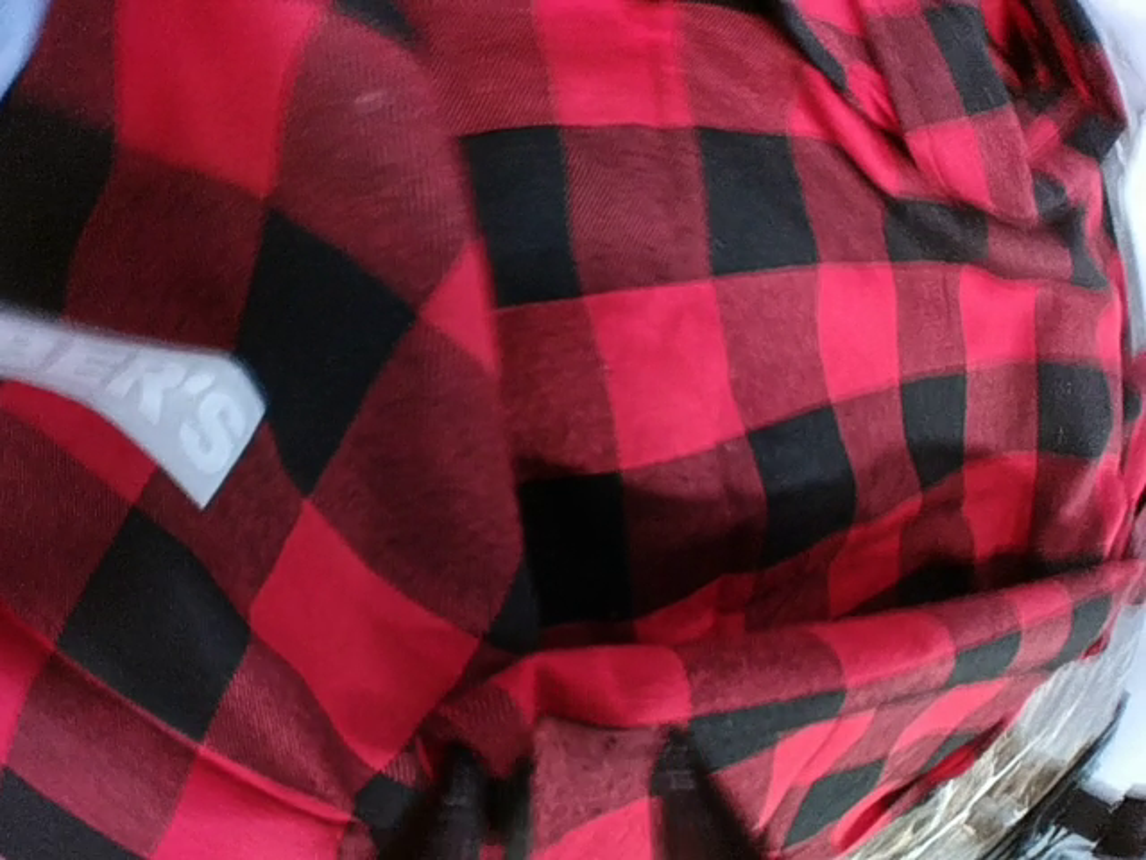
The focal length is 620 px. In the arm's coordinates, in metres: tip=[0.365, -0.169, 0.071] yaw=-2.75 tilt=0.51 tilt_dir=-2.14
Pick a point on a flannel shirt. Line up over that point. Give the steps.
Flannel shirt: at (686, 482)
Going straight down, the gripper lands at: (564, 748)
Error right in the picture ≈ 0.055 m
Error up in the picture ≈ 0.033 m
Picture right, in the arm's axes = (cos(yaw), sin(yaw)) = (cos(-2.75), sin(-2.75)) = (-0.924, -0.382)
Picture up, in the arm's axes = (-sin(yaw), cos(yaw)) = (0.382, -0.924)
Move = error right × picture right + error up × picture up = 0.055 × (-0.924, -0.382) + 0.033 × (0.382, -0.924) = (-0.038, -0.052) m
New position = tip + move = (0.365, -0.169) + (-0.038, -0.052) = (0.327, -0.221) m
Distance to move = √((-0.038)² + (-0.052)²) = 0.064 m
Lined up before the move (within 0.02 m)? 0.064 ≥ 0.02, so no
